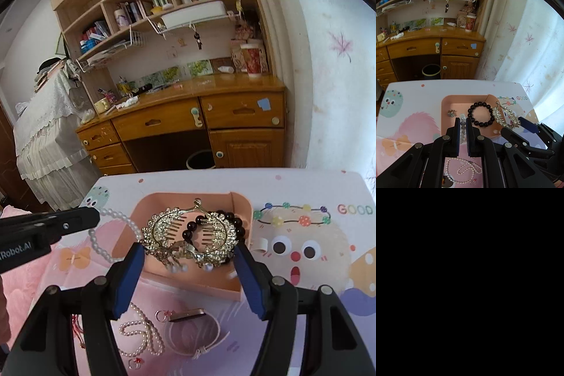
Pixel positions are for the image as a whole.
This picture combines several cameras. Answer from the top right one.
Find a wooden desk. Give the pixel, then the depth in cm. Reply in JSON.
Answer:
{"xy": [427, 47], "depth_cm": 56.7}

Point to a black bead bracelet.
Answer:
(481, 114)

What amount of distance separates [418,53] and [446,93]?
54.4cm

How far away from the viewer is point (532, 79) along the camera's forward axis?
367 mm

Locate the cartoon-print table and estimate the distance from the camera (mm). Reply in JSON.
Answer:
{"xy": [411, 101], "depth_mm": 250}

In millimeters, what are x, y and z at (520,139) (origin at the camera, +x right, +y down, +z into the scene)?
(76, 64, 103)

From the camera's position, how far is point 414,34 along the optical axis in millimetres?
499

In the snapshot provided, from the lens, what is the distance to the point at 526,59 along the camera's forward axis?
1.249 feet

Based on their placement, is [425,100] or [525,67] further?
[525,67]

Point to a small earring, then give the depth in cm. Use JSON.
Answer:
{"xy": [451, 112], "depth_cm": 25.2}

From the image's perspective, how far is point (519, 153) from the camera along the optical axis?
1.92 inches

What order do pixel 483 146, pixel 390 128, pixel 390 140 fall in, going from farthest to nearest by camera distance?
pixel 390 128, pixel 390 140, pixel 483 146

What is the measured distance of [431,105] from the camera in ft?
0.858

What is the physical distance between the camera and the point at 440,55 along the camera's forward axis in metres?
0.669

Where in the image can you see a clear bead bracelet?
[462, 115]

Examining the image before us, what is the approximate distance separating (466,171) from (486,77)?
2.091ft

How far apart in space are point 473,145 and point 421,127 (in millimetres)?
209

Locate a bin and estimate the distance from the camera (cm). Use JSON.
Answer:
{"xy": [431, 71], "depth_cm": 99.3}

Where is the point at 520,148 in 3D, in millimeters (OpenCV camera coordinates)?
(73, 74, 93)

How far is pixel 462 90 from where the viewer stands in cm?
32.5

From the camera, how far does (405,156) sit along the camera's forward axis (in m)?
0.039

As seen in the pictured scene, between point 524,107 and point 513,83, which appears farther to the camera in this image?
point 513,83

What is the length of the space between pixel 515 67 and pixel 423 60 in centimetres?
105.2
